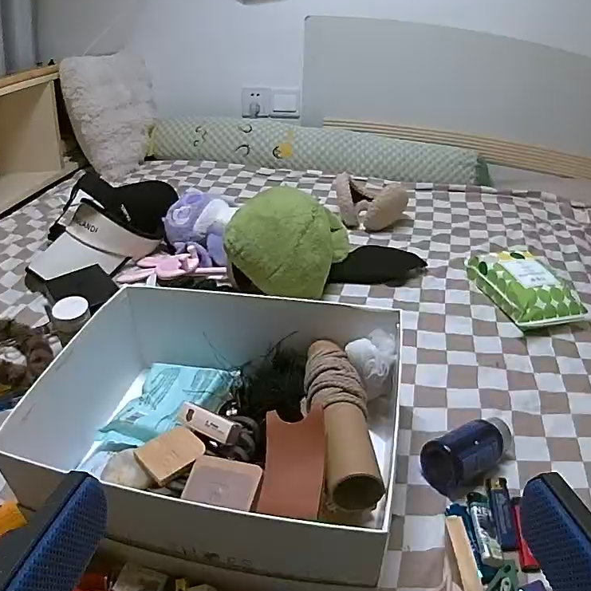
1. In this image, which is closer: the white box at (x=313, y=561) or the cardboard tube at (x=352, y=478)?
white box
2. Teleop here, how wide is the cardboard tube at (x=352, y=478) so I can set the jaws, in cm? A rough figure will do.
4
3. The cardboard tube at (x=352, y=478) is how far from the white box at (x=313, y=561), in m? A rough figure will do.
0.08
